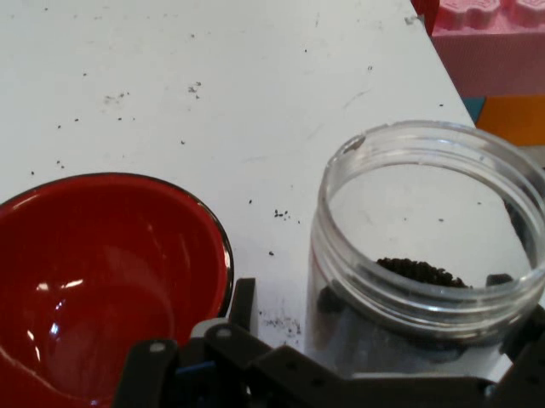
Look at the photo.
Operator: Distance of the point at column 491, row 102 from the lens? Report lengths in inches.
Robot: 42.5 in
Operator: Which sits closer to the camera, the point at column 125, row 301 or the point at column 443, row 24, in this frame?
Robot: the point at column 125, row 301
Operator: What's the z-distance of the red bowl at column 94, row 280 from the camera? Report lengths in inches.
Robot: 12.7 in
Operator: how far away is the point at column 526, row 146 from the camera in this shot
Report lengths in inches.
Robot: 46.6 in
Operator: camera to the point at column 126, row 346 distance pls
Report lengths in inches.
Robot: 11.8 in
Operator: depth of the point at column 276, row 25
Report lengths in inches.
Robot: 21.3 in
